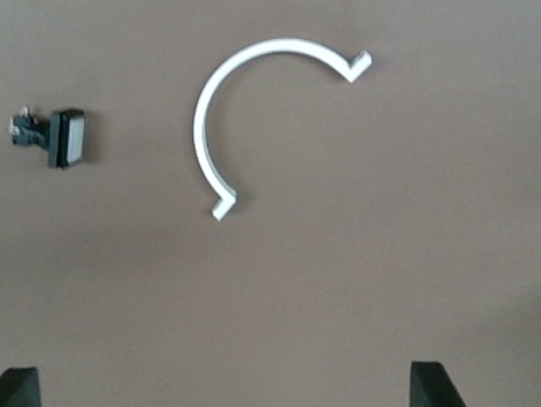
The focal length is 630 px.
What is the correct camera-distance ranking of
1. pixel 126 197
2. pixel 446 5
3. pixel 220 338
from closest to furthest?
pixel 446 5 < pixel 126 197 < pixel 220 338

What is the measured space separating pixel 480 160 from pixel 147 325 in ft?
1.164

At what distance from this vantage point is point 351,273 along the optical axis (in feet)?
1.996

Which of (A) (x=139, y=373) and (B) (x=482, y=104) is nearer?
(B) (x=482, y=104)

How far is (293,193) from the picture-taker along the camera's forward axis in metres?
0.585

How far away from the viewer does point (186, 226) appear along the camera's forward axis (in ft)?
1.955

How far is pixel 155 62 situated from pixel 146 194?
0.406 feet

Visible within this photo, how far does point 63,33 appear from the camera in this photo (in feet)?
1.782

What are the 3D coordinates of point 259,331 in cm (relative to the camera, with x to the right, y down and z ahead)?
(-1.1, 12.4, 62.7)

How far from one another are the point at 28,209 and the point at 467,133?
16.34 inches

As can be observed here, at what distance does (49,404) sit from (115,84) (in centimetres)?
33.6

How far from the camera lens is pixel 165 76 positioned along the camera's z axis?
55.4cm

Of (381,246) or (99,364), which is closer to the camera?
(381,246)

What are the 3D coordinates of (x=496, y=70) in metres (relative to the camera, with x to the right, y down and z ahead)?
(0.202, -0.119, 0.549)

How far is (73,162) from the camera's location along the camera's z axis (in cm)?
57.7

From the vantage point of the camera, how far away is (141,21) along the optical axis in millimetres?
539

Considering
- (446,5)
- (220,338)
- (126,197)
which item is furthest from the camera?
(220,338)

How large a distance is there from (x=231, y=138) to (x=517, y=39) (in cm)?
26.9

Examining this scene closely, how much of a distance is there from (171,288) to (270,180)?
5.68 inches

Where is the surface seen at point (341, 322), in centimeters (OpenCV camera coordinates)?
(6.9, 11.4, 62.4)

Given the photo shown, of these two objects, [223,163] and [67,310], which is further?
[67,310]

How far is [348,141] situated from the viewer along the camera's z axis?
0.570 m

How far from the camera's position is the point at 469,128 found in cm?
56.5
